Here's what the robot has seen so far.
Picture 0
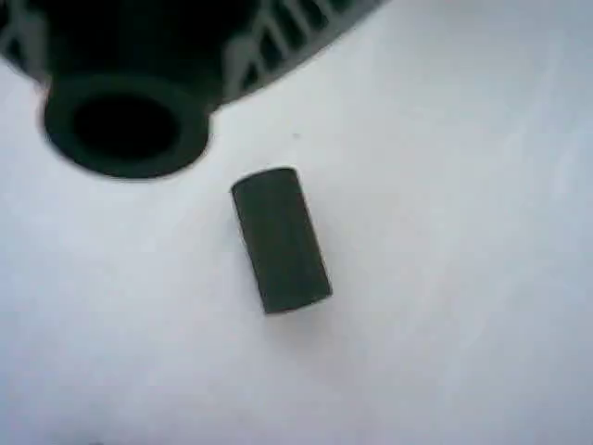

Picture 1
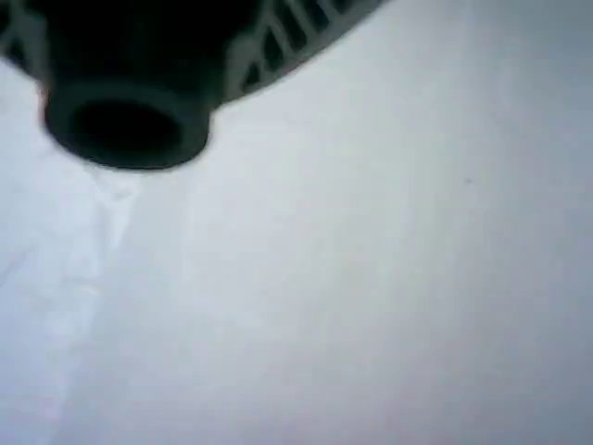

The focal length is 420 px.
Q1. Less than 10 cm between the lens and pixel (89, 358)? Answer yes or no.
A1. No

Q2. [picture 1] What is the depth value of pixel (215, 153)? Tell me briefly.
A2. The distance between the lens and pixel (215, 153) is 24.5 cm.

